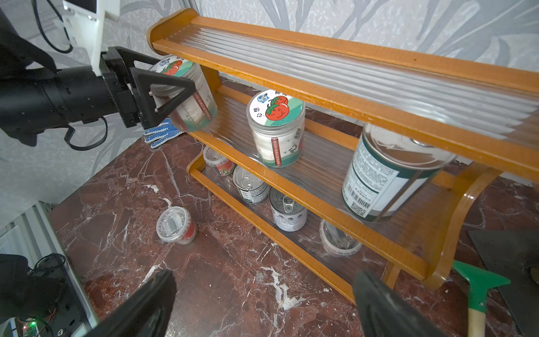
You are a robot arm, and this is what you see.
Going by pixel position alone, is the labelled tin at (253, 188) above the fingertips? Yes.
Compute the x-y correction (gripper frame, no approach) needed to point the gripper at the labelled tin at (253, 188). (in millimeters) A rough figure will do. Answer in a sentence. Shift 23mm to the left and 119mm down.
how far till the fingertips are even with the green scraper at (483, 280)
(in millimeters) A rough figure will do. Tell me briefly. Approximately 129mm.
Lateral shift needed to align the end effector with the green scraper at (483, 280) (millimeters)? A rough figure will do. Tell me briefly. Looks like 337mm to the right.
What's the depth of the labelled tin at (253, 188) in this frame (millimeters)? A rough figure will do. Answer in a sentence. I'd estimate 390mm.
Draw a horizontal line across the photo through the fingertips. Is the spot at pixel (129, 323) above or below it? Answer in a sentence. The spot at pixel (129, 323) appears below the fingertips in the photo.
